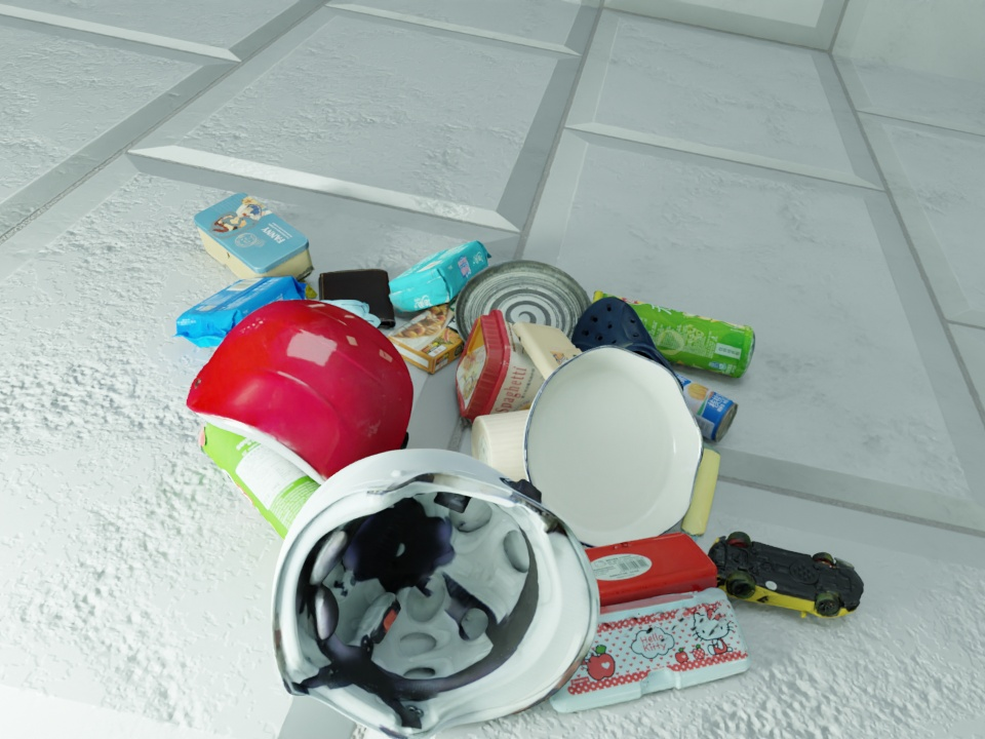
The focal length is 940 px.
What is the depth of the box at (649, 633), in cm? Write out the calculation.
Edges: (550, 699), (748, 658)
Real span across the view: about 18.5 cm
Span in the image = sqrt((748 - 550)^2 + (699 - 658)^2) = 202 px
Distance = focal length * real span / span in the image = 940 * 18.5 / 202 = 86.1 cm
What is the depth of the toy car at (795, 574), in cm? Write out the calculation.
Edges: (707, 555), (862, 593)
Real span across the view: about 15.8 cm
Span in the image = sqrt((862 - 707)^2 + (593 - 555)^2) = 160 px
Distance = focal length * real span / span in the image = 940 * 15.8 / 160 = 92.8 cm
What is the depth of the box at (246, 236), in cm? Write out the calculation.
Edges: (207, 207), (302, 280)
Real span across the view: about 16.0 cm
Span in the image = sqrt((302 - 207)^2 + (280 - 207)^2) = 120 px
Distance = focal length * real span / span in the image = 940 * 16.0 / 120 = 125.3 cm
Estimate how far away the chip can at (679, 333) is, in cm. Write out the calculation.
Edges: (620, 298), (752, 329)
Real span across the view: about 17.9 cm
Span in the image = sqrt((752 - 620)^2 + (329 - 298)^2) = 136 px
Distance = focal length * real span / span in the image = 940 * 17.9 / 136 = 123.7 cm
